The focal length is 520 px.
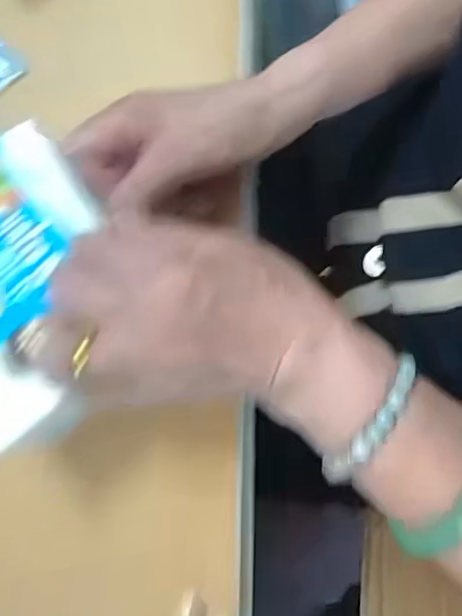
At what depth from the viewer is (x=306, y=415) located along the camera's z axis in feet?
0.901

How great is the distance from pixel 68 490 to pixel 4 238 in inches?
5.64

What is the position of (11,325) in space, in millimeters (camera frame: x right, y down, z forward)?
(-103, 1, 302)

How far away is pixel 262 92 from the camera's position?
11.42 inches

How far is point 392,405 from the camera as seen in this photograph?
0.258 meters

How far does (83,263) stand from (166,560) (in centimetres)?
16.9

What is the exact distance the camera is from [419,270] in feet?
1.044

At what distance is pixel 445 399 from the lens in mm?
280

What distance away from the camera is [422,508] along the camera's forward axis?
27.3 cm

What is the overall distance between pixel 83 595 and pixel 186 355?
14.9 centimetres

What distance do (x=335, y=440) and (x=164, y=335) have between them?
97 millimetres

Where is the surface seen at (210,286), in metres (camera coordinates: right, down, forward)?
(-0.006, -0.013, 0.250)

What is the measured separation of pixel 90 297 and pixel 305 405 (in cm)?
11.3

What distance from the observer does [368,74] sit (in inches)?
11.80

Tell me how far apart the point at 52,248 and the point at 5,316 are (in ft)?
0.125

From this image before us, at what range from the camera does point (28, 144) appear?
0.312 m

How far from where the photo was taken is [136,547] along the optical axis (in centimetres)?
33.7

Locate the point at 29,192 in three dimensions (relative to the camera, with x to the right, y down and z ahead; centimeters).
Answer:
(-10.5, -6.9, 31.0)
